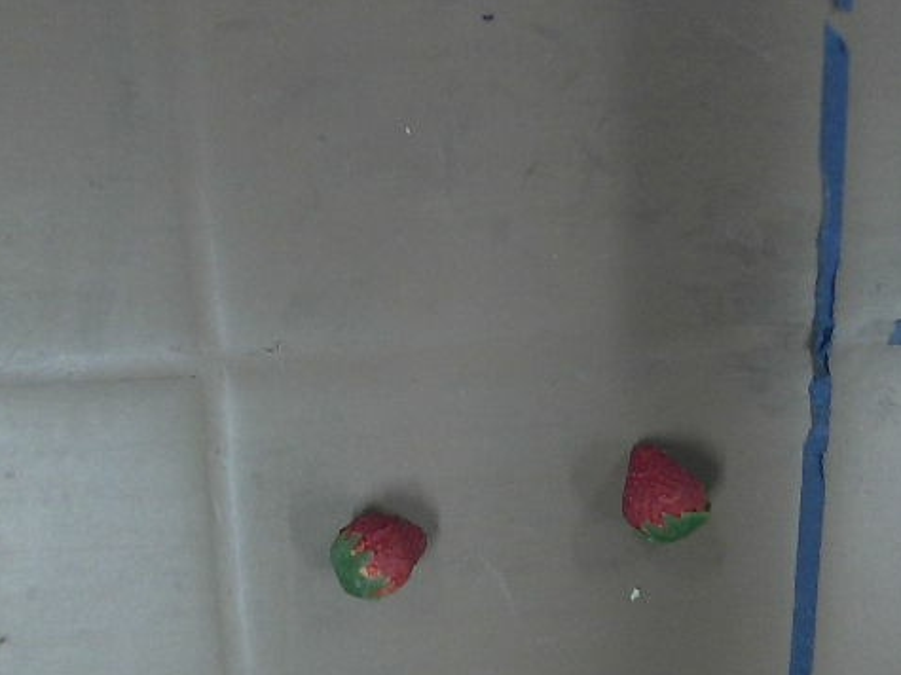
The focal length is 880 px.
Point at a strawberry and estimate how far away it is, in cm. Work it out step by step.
Location: (666, 505)
Edges: (628, 472), (695, 528)
Apparent span = √((695 - 628)² + (528 - 472)²) = 87 px
Real span ≈ 3.2 cm
Depth = focal length · real span / apparent span = 880 · 3.2 / 87 = 32.4 cm
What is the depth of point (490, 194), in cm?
32.6
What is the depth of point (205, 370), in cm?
33.5
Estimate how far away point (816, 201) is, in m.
0.33
